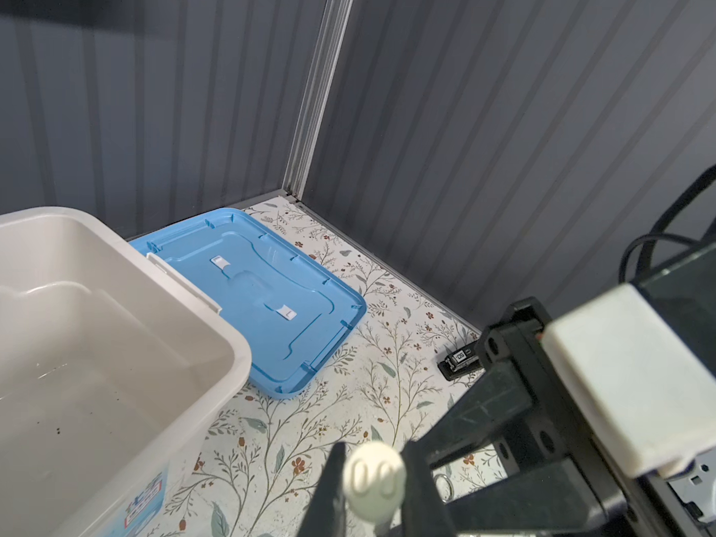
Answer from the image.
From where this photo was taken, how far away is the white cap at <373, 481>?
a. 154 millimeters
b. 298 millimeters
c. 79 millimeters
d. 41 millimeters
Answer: c
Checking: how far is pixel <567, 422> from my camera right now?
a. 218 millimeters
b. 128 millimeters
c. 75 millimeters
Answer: b
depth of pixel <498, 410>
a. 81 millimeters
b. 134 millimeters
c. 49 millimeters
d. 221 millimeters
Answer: b
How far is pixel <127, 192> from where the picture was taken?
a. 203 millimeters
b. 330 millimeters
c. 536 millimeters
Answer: c
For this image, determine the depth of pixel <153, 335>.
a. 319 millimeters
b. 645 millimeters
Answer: a
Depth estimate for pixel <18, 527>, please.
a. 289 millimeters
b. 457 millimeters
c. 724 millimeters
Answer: a
